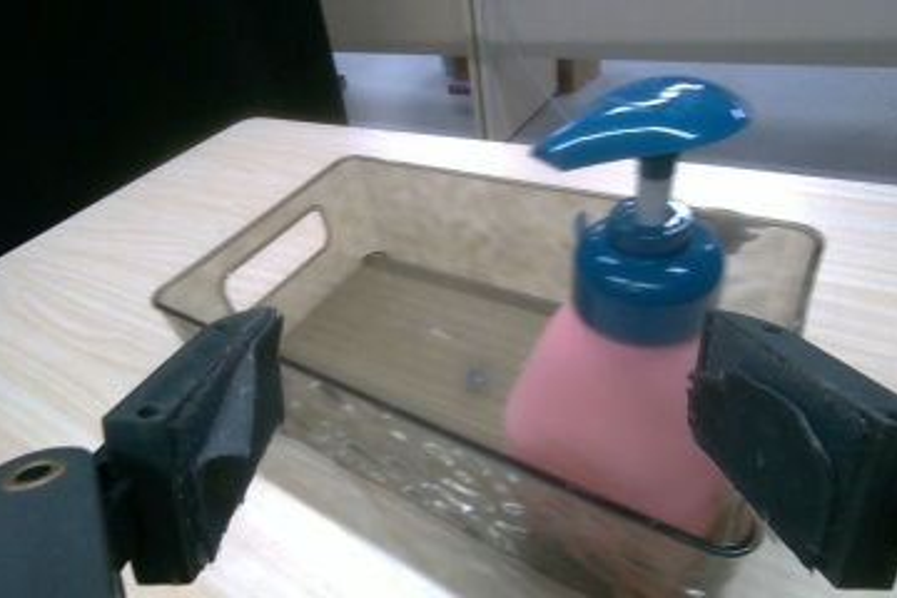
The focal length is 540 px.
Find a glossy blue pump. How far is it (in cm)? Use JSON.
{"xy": [646, 277], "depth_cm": 13.0}
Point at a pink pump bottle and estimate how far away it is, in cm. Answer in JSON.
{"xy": [596, 409], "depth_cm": 14.4}
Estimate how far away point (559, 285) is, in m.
0.318
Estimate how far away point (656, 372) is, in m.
0.136
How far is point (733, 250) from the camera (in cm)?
25.0
